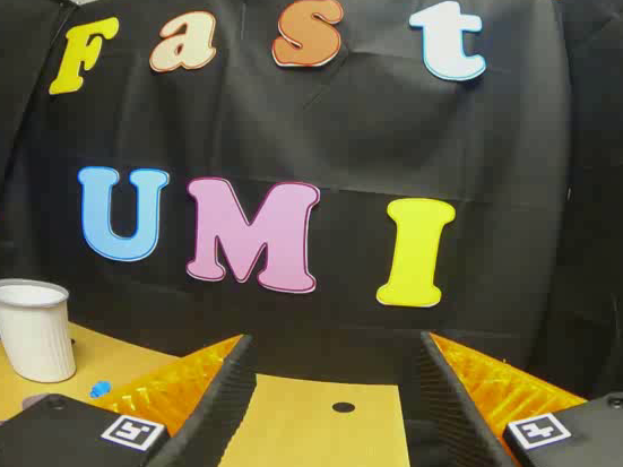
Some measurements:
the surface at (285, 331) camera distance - 100.4 centimetres
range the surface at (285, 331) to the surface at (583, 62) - 120.7 centimetres
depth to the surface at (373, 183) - 91.9 centimetres
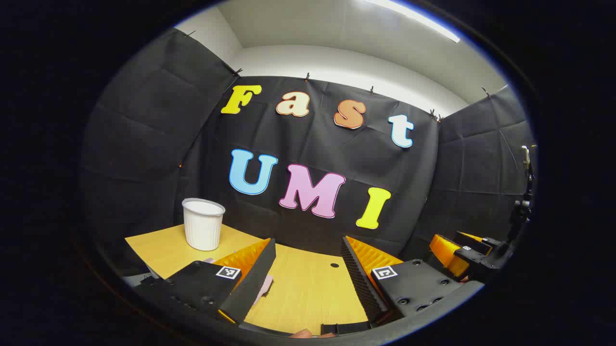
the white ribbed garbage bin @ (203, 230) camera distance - 57.3 centimetres
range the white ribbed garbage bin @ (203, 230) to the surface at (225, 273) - 72.1 centimetres
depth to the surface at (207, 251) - 58.6 centimetres
